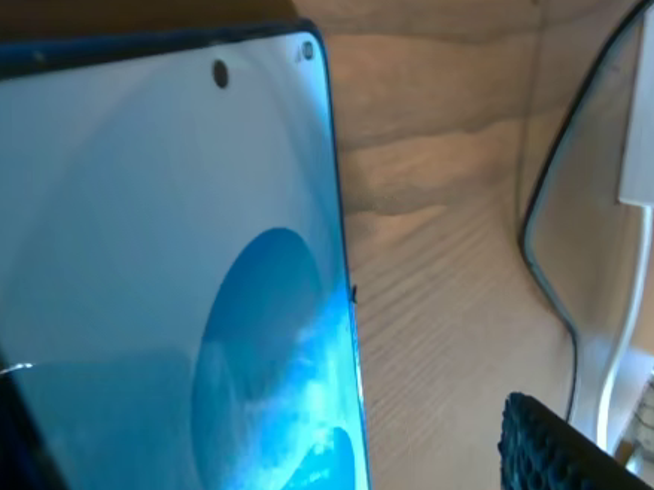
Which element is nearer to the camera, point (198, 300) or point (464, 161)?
point (198, 300)

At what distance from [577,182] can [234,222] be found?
215 millimetres

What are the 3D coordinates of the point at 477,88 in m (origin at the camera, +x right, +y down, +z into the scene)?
(0.046, -0.048, 0.145)

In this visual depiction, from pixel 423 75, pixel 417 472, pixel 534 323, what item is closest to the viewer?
pixel 423 75

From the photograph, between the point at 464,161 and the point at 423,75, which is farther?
the point at 464,161

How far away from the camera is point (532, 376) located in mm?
258

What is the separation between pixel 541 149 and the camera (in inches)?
7.60

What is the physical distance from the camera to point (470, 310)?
7.09 inches

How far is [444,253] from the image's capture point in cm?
15.5

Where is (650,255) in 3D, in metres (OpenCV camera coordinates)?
(0.307, 0.010, 0.436)

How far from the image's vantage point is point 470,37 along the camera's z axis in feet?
0.446

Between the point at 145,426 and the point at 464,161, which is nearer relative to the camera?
the point at 145,426

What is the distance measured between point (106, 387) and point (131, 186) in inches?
1.02

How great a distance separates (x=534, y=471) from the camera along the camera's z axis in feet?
0.250

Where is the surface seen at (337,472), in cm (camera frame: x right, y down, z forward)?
(0.3, 5.2, 11.0)

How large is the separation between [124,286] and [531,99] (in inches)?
6.36

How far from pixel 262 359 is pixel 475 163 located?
10.4 cm

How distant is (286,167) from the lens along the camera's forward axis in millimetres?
83

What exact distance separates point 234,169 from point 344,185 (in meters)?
0.042

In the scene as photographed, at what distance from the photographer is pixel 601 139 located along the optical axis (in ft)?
0.812

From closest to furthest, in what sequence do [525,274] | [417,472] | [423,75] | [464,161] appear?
[423,75] < [464,161] < [417,472] < [525,274]

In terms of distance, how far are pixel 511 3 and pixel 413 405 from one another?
136 millimetres

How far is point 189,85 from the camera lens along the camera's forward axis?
6.7cm
